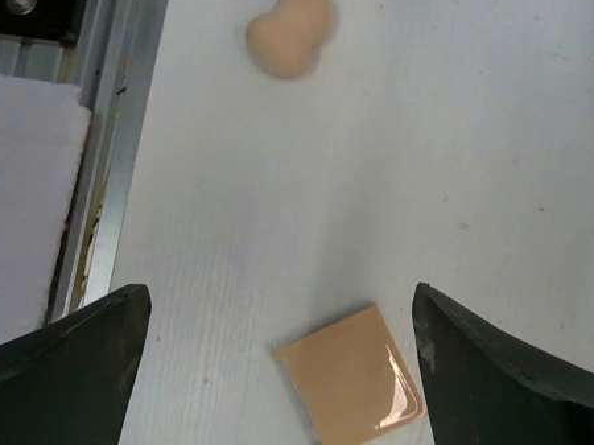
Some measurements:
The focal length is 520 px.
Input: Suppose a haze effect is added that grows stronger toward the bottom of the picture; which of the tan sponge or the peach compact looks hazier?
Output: The peach compact
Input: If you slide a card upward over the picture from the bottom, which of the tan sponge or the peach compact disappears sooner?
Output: The peach compact
